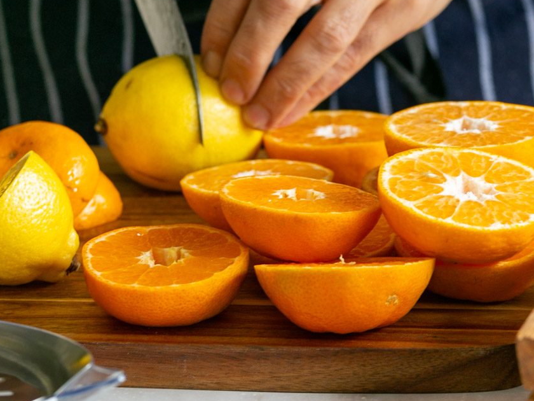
**Okay, the whole lemon seen at (171, 125) versus the cut citrus half seen at (345, 293): which one's closer to the camera?**
the cut citrus half

**How wide is the whole lemon seen at (171, 125), for grasping purposes?**
6.6 cm

**Give the true size of the cut citrus half seen at (345, 293) along its longest axis.**
6.4 cm

